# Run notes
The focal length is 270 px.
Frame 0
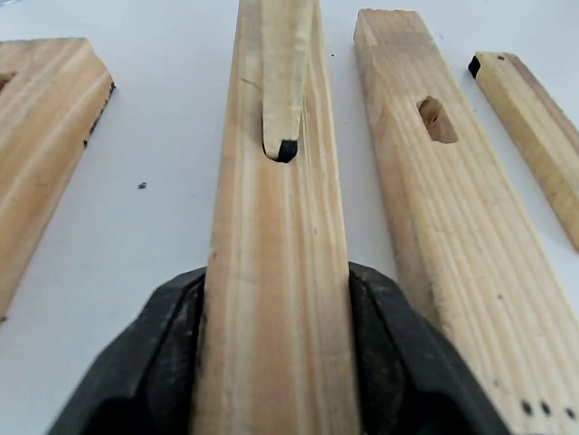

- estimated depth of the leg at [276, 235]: 8 cm.
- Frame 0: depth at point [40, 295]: 10 cm.
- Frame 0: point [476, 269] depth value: 9 cm.
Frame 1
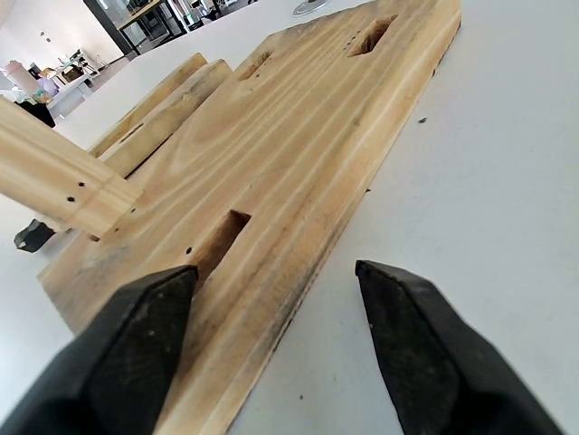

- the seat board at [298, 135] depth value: 14 cm.
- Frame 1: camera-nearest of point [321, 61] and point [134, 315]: Point [134, 315].
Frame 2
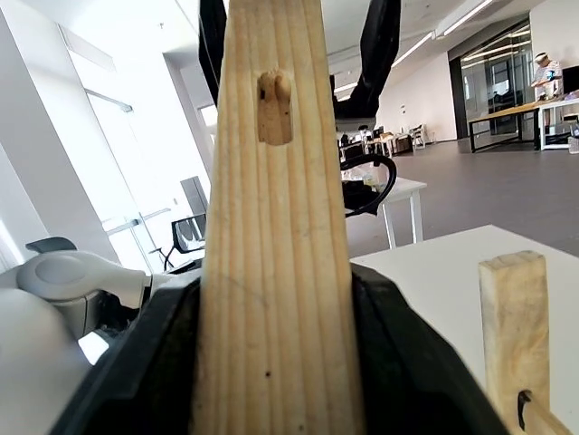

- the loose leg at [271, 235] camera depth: 8 cm.
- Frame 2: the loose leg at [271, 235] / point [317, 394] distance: 4 cm.
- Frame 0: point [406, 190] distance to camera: 11 cm.
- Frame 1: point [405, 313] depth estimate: 7 cm.
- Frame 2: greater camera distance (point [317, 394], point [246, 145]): Point [246, 145].
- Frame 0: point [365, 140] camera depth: 15 cm.
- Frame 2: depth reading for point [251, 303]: 7 cm.
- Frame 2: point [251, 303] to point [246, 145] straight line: 5 cm.
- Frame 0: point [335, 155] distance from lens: 10 cm.
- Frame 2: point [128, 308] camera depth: 33 cm.
